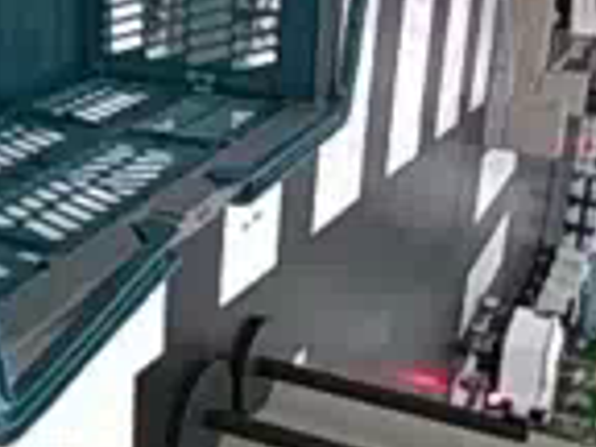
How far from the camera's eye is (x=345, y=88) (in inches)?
18.31

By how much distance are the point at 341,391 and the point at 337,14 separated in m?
2.518

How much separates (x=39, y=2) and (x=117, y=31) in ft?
0.171

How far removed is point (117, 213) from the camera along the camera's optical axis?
1.086 ft

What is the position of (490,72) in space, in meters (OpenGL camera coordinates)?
(1.361, 1.078, -6.286)

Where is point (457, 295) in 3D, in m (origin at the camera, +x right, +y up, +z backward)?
(1.170, -0.518, -6.710)

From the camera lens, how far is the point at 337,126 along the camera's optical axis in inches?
17.81

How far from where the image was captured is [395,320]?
489.5cm

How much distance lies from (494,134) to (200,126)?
20.961 ft

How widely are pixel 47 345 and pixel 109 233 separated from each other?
63mm

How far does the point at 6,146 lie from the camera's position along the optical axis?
39.5cm

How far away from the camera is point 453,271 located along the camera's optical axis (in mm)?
6269

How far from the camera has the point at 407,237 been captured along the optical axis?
4.816 meters

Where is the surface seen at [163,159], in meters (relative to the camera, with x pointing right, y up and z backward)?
(-0.058, 0.028, -0.384)

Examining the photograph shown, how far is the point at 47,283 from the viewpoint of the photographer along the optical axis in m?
0.282

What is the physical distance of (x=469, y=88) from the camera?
5711mm
